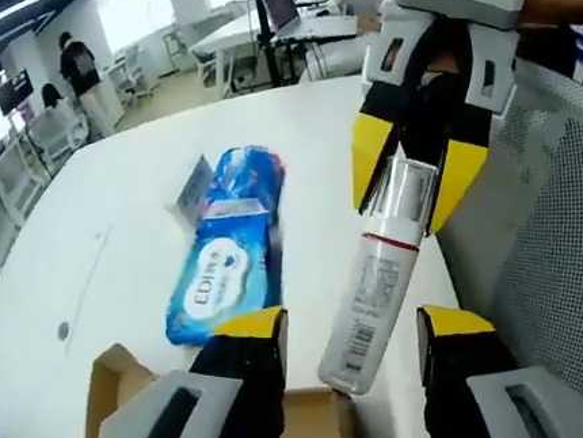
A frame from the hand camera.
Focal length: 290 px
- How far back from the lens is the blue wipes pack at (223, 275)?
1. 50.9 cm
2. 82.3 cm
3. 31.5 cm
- 3. 31.5 cm
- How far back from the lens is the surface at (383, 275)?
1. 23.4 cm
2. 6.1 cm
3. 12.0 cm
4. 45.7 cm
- 3. 12.0 cm
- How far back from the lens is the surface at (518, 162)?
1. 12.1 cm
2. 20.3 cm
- 2. 20.3 cm
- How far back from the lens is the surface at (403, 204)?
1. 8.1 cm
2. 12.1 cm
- 2. 12.1 cm
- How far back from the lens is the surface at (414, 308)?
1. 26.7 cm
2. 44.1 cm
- 1. 26.7 cm
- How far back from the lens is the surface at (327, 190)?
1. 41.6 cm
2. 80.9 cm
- 1. 41.6 cm
